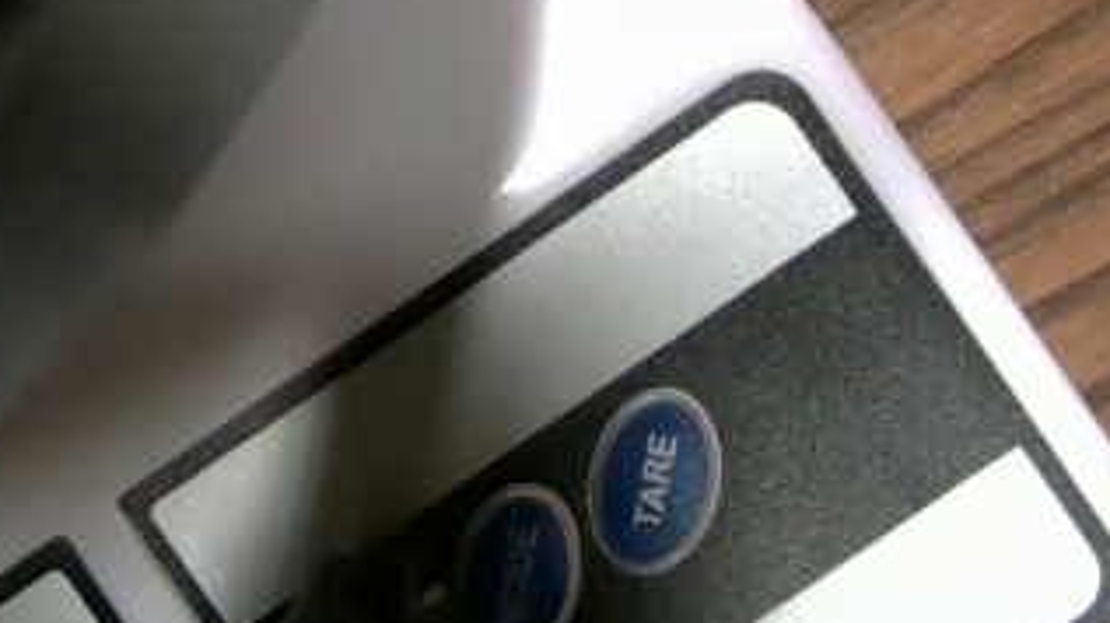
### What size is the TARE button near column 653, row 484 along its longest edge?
It's about 16 mm long.

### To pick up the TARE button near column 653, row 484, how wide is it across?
It measures about 11 mm.

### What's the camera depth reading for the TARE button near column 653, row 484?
Its depth is about 96 mm.

